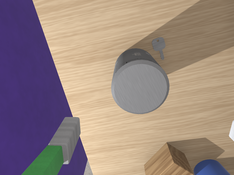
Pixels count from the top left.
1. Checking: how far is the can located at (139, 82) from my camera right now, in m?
~0.21 meters
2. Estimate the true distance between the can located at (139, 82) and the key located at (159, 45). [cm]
~12 centimeters
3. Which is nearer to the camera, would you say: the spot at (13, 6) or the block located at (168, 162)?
the block located at (168, 162)
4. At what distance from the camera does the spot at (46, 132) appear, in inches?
~27 inches
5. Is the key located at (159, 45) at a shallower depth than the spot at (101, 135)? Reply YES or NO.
YES
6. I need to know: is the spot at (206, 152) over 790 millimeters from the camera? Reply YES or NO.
NO
